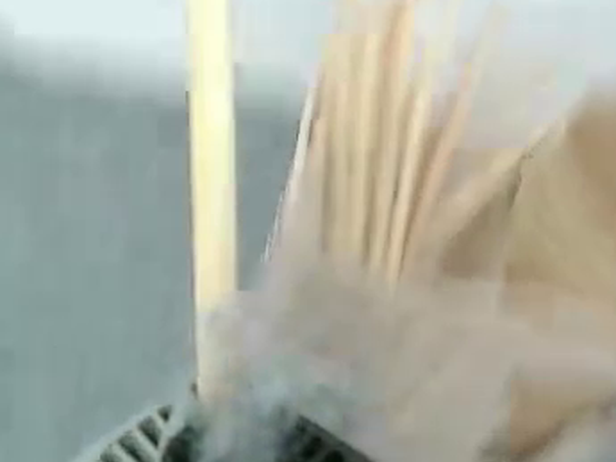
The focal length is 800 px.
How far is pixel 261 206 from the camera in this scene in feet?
1.28

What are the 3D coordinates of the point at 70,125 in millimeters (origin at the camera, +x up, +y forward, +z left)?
(48, 375, 109)

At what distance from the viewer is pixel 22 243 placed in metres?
0.34

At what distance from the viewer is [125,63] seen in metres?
0.40

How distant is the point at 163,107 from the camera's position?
1.283ft

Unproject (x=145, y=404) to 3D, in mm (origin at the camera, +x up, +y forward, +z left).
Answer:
(-68, 313, 64)

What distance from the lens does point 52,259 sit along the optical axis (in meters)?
0.34

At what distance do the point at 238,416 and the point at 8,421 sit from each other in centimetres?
21.5

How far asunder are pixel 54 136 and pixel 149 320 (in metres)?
0.10

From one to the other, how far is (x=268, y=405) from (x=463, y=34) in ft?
1.28

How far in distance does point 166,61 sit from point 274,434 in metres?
0.32

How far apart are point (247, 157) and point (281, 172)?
0.064 feet

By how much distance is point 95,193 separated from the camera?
0.36 m

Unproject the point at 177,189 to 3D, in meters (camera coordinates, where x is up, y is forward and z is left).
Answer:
(0.019, 0.369, 0.059)

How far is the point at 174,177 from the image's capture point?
37.1cm

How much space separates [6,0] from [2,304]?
16.7 centimetres

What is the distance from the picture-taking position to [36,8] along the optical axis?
1.344ft

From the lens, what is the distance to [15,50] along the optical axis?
15.40 inches
